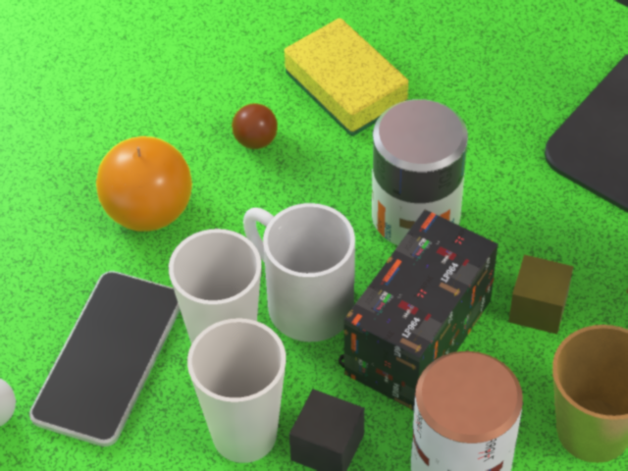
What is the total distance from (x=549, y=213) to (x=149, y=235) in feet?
1.098

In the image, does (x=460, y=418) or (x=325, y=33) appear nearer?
(x=460, y=418)

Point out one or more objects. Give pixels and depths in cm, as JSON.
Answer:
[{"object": "box", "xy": [418, 306], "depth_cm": 117.0}, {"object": "can", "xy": [466, 414], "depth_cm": 107.9}]

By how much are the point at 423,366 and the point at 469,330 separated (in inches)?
3.69

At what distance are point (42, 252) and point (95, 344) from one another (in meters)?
0.110

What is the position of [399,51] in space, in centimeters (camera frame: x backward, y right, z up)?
(-143.3, 7.8, 16.8)

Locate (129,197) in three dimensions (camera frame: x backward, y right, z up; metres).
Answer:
(-1.263, -0.148, 0.030)

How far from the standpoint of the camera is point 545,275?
4.046 feet

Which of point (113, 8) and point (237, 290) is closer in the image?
point (237, 290)

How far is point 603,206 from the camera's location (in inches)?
52.09

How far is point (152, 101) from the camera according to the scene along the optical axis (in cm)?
140.2

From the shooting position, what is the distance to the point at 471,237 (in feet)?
3.961

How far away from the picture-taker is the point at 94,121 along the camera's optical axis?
54.70 inches

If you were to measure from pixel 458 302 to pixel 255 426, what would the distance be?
0.586ft

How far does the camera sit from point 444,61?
142.5 centimetres

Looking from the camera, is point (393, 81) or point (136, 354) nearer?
point (136, 354)

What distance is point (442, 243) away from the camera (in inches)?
47.42

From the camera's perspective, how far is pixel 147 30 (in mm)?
1454
